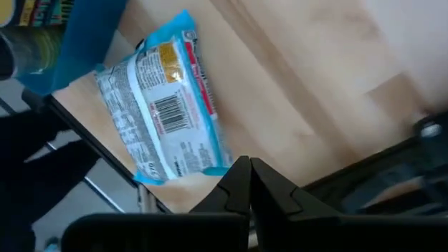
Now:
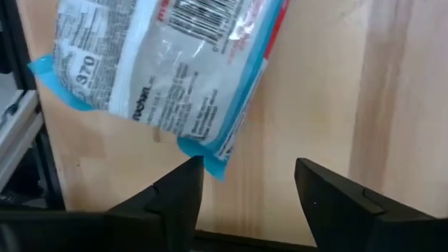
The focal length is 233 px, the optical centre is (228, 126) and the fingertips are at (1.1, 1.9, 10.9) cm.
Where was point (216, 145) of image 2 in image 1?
[219, 163]
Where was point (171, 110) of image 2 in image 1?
[190, 163]
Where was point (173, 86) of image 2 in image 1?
[184, 154]
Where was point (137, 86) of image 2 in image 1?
[171, 163]
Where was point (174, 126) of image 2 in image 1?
[196, 169]
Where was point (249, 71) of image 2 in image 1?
[208, 126]
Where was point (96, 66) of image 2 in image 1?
[154, 165]
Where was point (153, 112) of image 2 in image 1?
[184, 168]
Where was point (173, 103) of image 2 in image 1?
[189, 160]
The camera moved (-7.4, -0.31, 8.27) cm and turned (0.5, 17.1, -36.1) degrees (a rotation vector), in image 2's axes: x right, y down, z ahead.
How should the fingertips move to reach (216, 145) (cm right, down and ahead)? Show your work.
Match in image 1: (219, 163)
Lens distortion: small
Corrected for the turn = (219, 163) rotated by (-0.5, -17.1, 36.1) degrees = (128, 132)
Disparity in x = 128 - 216 = -88 px
Pixels from centre = 128 - 228 = -100 px
Depth = (focal length · move right - pixels from centre · move ahead) / disparity = (233 · (-7.4) - (-100) · 8.27) / (-88) = (-1724.2 - (-827)) / (-88) = -897.2 / (-88) = 10.2 cm
Right of the camera = (x - centre x) · depth / focal length = (216 - 228) · 10.2 / 233 = -0.5 cm
Down from the camera = (y - centre y) · depth / focal length = (145 - 126) · 10.2 / 233 = 0.8 cm
From the fingertips = (right, down, depth) - fingertips = (-0.5, 0.8, 10.2) - (1.1, 1.9, 10.9) = (-1.6, -1.1, -0.7) cm
Between the fingers? maybe
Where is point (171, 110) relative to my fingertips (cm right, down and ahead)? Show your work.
Match in image 1: (190, 163)
Lens distortion: small
Corrected for the turn = (190, 163) rotated by (-0.5, -17.1, 36.1) degrees = (100, 113)
Disparity in x = 100 - 171 = -71 px
Pixels from centre = 100 - 228 = -128 px
Depth = (focal length · move right - pixels from centre · move ahead) / disparity = (233 · (-7.4) - (-128) · 8.27) / (-71) = (-1724.2 - (-1058.56)) / (-71) = -665.64 / (-71) = 9.4 cm
Right of the camera = (x - centre x) · depth / focal length = (171 - 228) · 9.4 / 233 = -2.3 cm
Down from the camera = (y - centre y) · depth / focal length = (110 - 126) · 9.4 / 233 = -0.6 cm
From the fingertips = (right, down, depth) - fingertips = (-2.3, -0.6, 9.4) - (1.1, 1.9, 10.9) = (-3.4, -2.5, -1.5) cm
Between the fingers? no
